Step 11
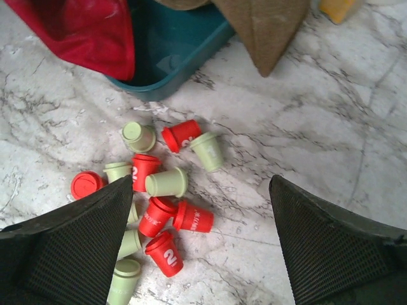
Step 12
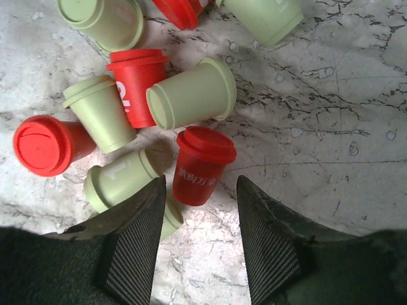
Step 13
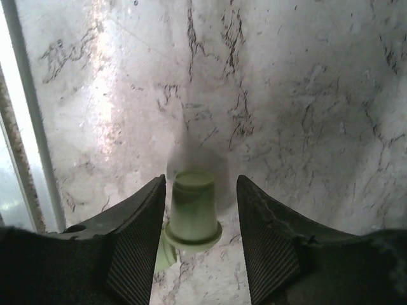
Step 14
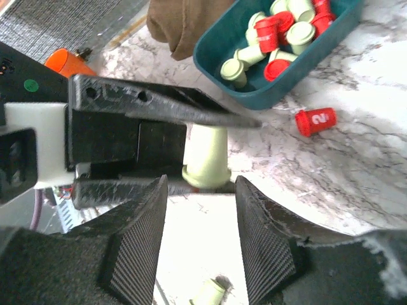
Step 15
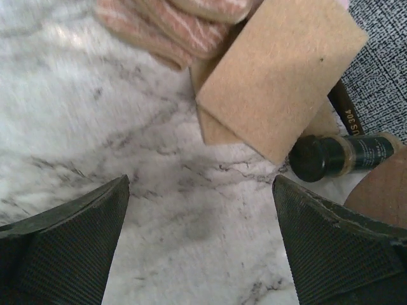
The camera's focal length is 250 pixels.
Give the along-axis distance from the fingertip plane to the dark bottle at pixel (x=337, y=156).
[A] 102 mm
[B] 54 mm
B
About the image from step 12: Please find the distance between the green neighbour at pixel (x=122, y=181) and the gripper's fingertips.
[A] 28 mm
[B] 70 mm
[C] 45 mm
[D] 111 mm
C
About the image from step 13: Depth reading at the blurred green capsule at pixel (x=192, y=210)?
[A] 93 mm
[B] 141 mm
B
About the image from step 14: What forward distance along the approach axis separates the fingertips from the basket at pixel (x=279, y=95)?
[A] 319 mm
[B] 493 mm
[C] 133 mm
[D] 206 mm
D
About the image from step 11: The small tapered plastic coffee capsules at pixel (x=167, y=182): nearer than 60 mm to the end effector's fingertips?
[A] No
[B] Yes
A
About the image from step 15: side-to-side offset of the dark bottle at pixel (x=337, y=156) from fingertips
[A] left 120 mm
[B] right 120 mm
B
